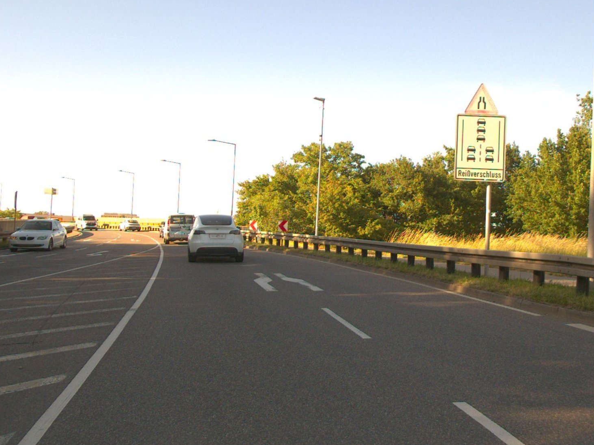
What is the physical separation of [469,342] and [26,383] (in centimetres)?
509

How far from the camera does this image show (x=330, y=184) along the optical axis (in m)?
49.6

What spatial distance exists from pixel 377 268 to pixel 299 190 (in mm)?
39499

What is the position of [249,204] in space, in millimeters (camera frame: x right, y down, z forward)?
(-4253, -1557, 59339)

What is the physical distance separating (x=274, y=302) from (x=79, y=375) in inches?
230

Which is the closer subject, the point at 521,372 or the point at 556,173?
the point at 521,372

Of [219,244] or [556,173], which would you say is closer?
[219,244]

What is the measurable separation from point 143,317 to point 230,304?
1827 mm

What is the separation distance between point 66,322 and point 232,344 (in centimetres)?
302

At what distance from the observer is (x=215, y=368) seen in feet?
22.2

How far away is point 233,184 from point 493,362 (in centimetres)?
5627

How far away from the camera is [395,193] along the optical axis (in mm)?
57480

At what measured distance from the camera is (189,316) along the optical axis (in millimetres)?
10333

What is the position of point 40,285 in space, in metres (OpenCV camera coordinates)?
(-5.78, 1.36, 14.91)

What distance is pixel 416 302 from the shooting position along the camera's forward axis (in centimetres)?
1196

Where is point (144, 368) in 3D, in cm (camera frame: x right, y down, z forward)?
(-156, 143, 676)

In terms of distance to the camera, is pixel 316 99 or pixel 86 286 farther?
pixel 316 99

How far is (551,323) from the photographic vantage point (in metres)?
9.60

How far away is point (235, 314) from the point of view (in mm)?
10574

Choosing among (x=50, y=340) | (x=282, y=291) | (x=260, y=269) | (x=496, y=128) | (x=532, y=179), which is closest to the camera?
(x=50, y=340)

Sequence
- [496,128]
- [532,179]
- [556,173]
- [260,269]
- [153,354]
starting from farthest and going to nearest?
[532,179]
[556,173]
[260,269]
[496,128]
[153,354]

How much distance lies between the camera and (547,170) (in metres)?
57.1

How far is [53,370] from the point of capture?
667 centimetres
